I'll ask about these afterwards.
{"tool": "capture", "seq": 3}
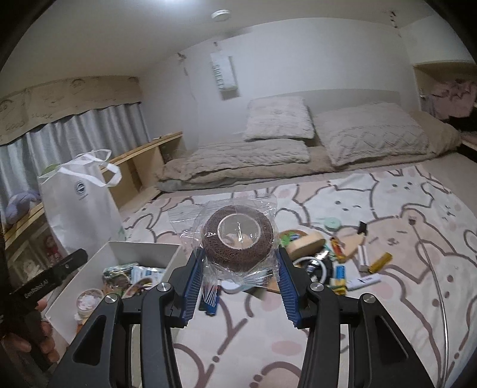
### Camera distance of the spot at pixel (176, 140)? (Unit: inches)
52.1 inches

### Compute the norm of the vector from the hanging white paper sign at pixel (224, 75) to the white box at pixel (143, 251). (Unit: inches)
43.0 inches

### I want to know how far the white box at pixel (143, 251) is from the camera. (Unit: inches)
16.2 inches

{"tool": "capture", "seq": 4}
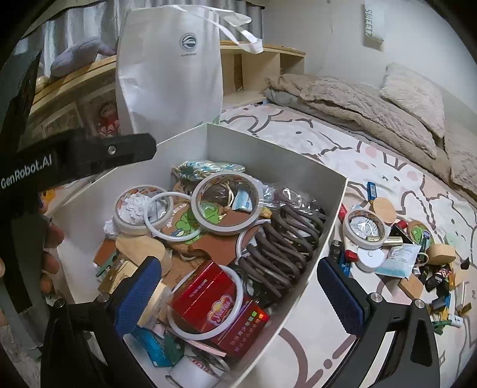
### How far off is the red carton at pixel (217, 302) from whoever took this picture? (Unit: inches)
5.5 inches

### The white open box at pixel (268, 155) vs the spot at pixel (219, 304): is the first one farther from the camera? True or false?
true

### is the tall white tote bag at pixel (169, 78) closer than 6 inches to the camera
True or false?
false

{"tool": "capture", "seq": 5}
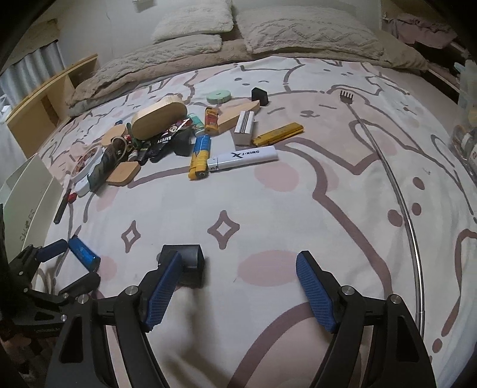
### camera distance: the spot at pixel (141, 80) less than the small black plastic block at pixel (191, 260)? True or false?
false

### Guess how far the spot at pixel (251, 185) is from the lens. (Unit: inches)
7.1 inches

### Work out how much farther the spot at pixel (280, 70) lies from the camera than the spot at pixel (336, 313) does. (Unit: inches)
13.4 inches

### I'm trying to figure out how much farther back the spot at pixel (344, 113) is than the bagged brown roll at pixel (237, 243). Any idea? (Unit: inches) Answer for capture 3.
28.7 inches

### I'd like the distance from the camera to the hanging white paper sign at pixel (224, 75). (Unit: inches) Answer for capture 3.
37.5 inches

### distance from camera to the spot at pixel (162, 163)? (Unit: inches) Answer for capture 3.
42.0 inches

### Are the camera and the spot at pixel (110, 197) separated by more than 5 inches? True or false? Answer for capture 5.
true

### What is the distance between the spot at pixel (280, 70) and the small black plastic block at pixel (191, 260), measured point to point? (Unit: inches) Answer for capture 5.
20.3 inches

